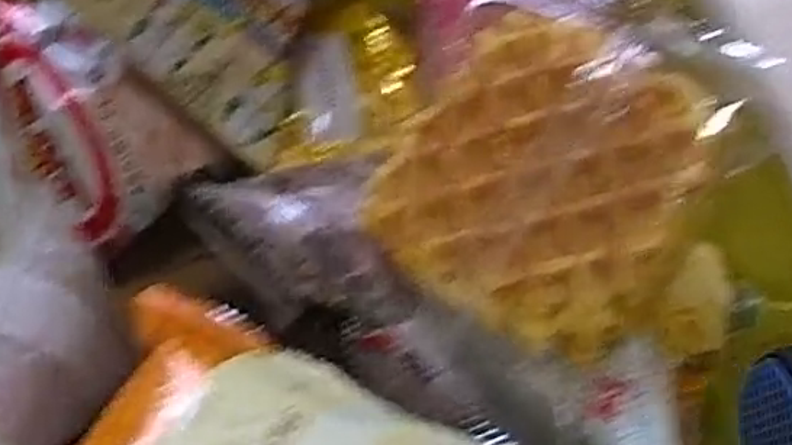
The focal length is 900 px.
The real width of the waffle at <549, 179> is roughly 7 cm.
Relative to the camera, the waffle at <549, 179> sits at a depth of 21 cm.
